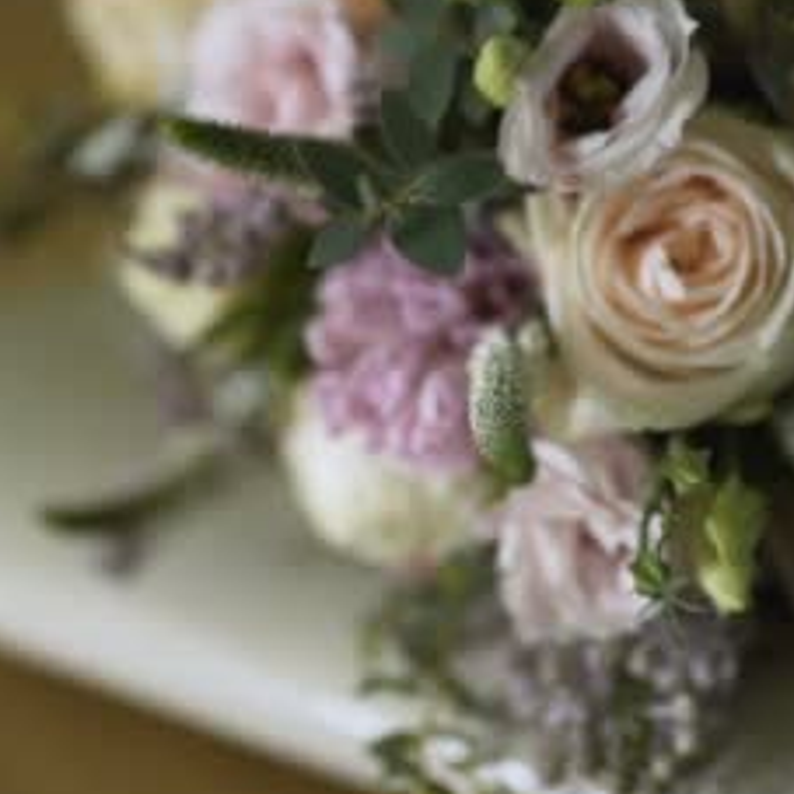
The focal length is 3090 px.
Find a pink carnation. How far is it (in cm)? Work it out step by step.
Location: (410, 348)
Edge pixels: (355, 431), (487, 236)
Size in pixels = sqrt((487 - 355)^2 + (431 - 236)^2) = 235 px
Physical size: about 4.7 cm
Depth = focal length * physical size / size in pixels = 3090 * 4.7 / 235 = 61.8 cm
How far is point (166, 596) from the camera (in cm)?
70.8
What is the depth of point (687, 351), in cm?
58.1
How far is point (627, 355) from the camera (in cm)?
58.6
